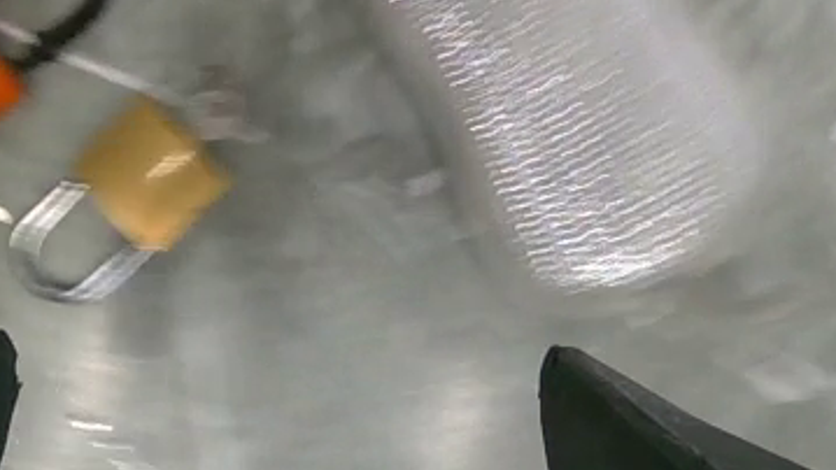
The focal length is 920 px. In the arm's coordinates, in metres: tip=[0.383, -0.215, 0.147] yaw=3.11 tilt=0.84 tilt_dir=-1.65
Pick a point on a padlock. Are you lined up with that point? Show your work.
Padlock: at (147, 171)
Spot straight below the gripper: (274, 296)
Offset right in the picture ≈ -0.036 m
Offset up in the picture ≈ 0.037 m
Picture right, in the arm's axes = (cos(yaw), sin(yaw)) = (cos(3.11), sin(3.11)) = (-1.000, 0.032)
Picture up, in the arm's axes = (-sin(yaw), cos(yaw)) = (-0.032, -1.000)
Move = offset right × picture right + offset up × picture up = -0.036 × (-1.000, 0.032) + 0.037 × (-0.032, -1.000) = (0.035, -0.038) m
Target = tip + move = (0.383, -0.215) + (0.035, -0.038) = (0.418, -0.253) m
Distance to move = √(0.035² + (-0.038)²) = 0.052 m
Lined up (within 0.02 m)? 0.052 ≥ 0.02, so no
